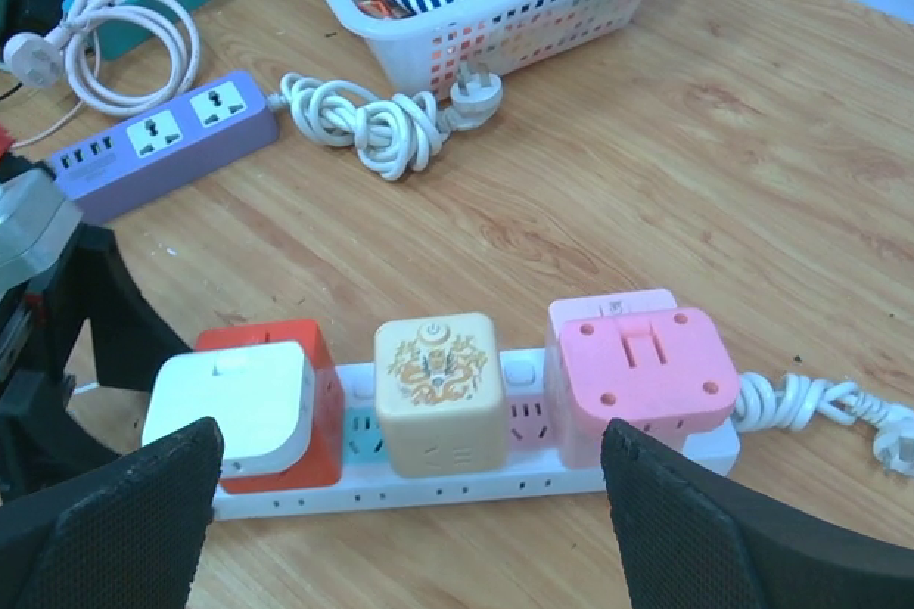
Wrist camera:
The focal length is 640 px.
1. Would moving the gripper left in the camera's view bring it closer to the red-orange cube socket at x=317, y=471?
Yes.
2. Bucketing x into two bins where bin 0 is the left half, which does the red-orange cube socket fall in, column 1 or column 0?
Column 0.
